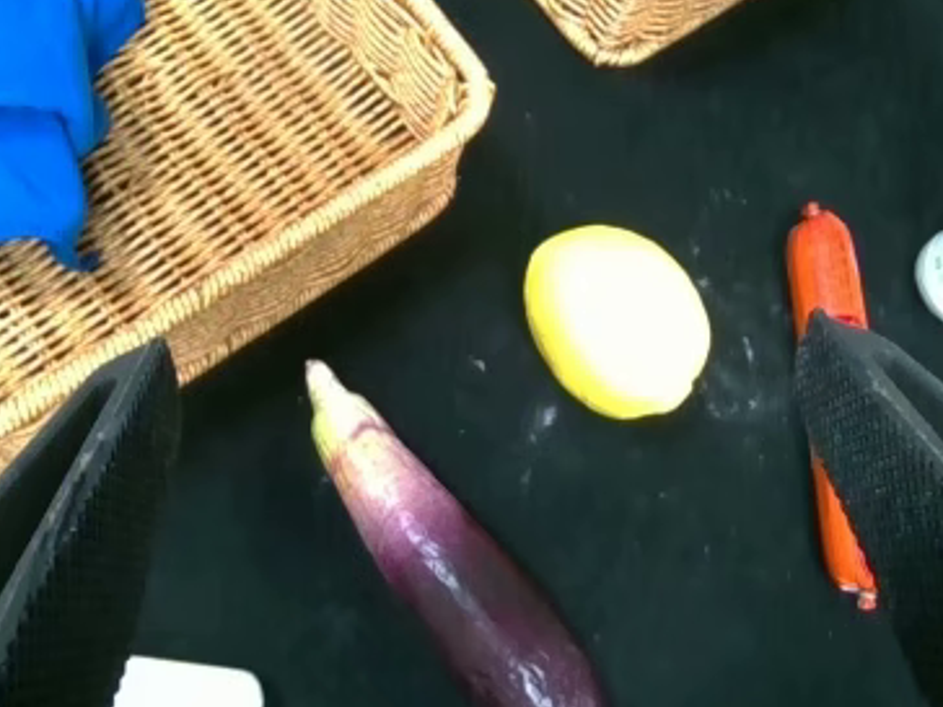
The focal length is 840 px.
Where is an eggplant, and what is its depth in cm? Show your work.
Location: (519, 661)
Endpoints: (400, 596), (485, 532)
Size in the image = √((485 - 400)² + (596 - 532)²) = 106 px
True size ≈ 3.7 cm
Depth = focal length × true size / size in the image = 840 × 3.7 / 106 = 29.3 cm
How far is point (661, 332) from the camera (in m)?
0.316
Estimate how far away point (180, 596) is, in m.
0.309
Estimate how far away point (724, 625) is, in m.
0.337
